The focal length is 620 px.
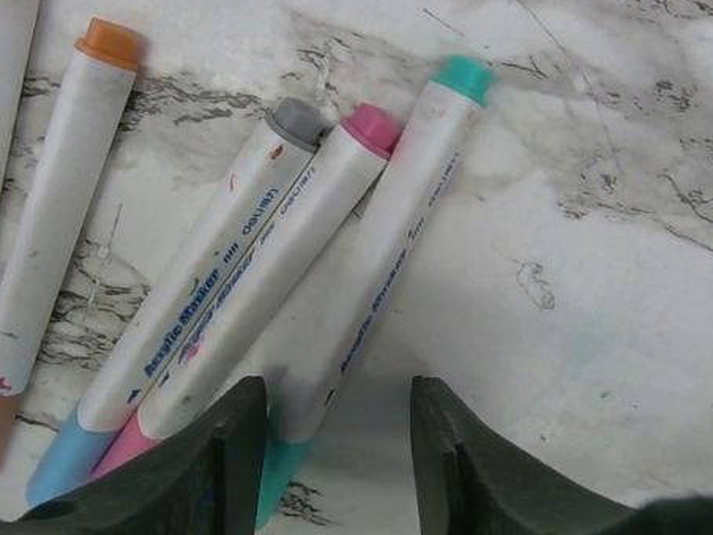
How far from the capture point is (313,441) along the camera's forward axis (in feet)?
0.511

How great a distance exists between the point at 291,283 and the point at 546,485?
76 mm

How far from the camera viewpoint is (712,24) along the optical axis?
126 mm

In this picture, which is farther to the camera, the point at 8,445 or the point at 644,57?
the point at 8,445

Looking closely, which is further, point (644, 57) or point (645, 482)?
point (645, 482)

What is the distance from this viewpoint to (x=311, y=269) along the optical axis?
144mm

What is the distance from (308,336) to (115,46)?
7.5 centimetres

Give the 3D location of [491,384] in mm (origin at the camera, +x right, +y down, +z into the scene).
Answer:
(32, 28, 147)

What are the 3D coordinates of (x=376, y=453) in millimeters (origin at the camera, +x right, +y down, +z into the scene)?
(5, 47, 155)

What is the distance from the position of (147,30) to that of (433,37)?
0.061 meters

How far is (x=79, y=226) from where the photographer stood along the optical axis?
14.6cm

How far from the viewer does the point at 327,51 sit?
135 mm

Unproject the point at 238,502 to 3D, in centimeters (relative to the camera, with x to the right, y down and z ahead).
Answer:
(-2.0, 4.0, 10.4)

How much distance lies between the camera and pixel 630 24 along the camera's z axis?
5.01 inches

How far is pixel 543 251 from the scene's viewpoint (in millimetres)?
139

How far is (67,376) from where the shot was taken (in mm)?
159

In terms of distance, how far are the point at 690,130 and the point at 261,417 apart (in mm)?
109

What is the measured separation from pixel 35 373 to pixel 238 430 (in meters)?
0.081

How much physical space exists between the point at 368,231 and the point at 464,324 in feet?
0.108

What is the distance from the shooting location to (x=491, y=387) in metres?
0.148
